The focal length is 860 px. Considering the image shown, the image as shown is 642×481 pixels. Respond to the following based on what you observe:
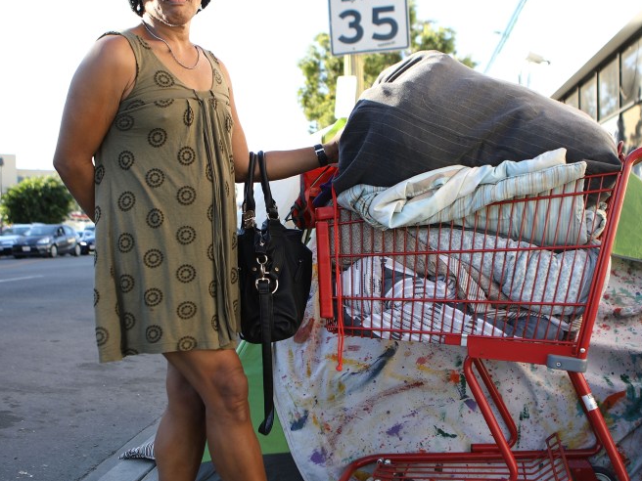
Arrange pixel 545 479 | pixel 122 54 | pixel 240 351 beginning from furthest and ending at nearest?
pixel 240 351, pixel 545 479, pixel 122 54

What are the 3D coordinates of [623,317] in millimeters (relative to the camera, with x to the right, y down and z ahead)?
(1202, 305, 3377)

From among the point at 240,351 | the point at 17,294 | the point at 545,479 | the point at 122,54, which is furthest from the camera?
the point at 17,294

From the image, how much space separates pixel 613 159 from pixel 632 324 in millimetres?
865

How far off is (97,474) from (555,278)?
93.3 inches

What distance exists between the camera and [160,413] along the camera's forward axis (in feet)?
17.8

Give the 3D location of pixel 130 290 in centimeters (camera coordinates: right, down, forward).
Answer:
(-57, 15, 261)

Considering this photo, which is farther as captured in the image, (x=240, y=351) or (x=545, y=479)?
(x=240, y=351)

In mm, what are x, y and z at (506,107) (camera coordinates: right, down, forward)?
(636, -457, 2956)

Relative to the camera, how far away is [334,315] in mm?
2923

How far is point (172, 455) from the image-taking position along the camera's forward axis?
9.20 feet

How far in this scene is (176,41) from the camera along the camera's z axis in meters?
2.77

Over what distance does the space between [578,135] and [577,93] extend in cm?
1339

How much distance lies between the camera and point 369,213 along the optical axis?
9.24ft

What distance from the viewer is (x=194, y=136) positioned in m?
2.65

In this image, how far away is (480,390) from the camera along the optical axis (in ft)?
9.29

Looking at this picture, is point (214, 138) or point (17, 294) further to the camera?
point (17, 294)

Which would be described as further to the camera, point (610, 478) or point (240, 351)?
point (240, 351)

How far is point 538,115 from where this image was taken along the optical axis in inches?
114

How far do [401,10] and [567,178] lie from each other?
5346 mm

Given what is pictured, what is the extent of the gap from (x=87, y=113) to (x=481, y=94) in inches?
51.4

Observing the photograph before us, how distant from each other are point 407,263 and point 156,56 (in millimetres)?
1039

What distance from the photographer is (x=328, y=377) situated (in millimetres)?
3340
